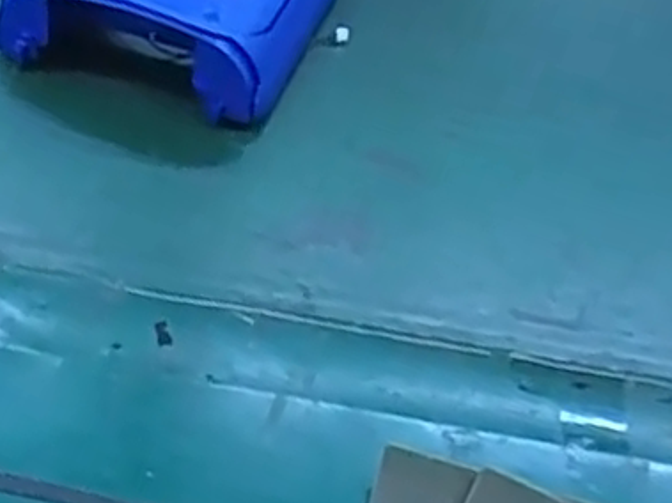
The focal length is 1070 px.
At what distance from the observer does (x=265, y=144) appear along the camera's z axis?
24.46 inches

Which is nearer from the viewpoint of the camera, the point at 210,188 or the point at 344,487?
the point at 344,487

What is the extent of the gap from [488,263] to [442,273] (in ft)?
0.104

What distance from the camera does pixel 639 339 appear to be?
560 millimetres

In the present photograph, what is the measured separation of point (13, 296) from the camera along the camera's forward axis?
1.616 feet

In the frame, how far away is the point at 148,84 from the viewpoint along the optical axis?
25.53 inches

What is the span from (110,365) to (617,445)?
232 mm

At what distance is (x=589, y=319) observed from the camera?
0.568 m

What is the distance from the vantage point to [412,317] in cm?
53.3

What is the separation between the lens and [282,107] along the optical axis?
646mm

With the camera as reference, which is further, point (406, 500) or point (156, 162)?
point (156, 162)

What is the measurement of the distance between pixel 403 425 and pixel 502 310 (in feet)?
0.344

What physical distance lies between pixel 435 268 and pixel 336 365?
0.098 m

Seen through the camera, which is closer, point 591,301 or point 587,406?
point 587,406

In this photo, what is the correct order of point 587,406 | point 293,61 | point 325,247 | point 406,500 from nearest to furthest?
point 406,500 < point 587,406 < point 325,247 < point 293,61

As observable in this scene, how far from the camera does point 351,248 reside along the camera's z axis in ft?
1.864

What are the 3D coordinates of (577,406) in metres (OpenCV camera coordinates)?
(0.110, 0.072, 0.509)

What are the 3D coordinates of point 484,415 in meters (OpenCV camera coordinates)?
(0.067, 0.075, 0.495)

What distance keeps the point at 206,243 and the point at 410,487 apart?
176mm

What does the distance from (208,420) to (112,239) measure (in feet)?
0.418

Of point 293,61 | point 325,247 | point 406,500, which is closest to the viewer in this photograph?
point 406,500

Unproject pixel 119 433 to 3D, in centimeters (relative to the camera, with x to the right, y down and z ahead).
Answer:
(-9.2, 7.8, 44.5)

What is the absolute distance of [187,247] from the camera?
1.791ft
